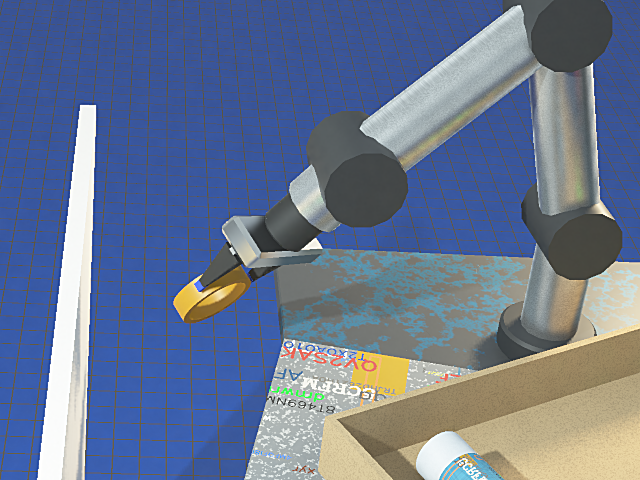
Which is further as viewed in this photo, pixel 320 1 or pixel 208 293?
pixel 320 1

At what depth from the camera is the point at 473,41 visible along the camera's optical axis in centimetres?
162.9

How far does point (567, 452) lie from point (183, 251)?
5.613ft

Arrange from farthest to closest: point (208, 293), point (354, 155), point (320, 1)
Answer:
point (320, 1) > point (208, 293) > point (354, 155)

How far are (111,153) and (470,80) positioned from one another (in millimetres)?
2147

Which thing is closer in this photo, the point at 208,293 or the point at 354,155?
the point at 354,155

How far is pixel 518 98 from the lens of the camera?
4178mm

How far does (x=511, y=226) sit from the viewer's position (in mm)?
3548

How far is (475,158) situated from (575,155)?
2.135 metres

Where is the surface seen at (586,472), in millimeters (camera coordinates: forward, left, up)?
(1675, -299, -261)

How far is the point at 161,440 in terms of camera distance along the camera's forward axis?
2729 millimetres

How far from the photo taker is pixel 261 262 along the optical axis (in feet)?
5.405

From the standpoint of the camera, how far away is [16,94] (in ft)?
12.698

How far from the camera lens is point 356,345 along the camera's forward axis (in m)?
1.851

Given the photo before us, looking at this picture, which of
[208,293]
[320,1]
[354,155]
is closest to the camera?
[354,155]

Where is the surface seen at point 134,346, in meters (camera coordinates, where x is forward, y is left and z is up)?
(2.971, 0.369, -0.212)

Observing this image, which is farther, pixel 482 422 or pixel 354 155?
pixel 482 422

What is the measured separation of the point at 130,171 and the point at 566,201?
6.530 ft

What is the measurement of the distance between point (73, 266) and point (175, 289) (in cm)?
158.0

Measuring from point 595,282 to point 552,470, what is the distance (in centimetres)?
43.5

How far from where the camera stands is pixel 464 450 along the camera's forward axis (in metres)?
1.590

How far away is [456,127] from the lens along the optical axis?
5.349 feet

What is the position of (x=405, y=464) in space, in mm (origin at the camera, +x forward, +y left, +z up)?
(1654, -95, -248)
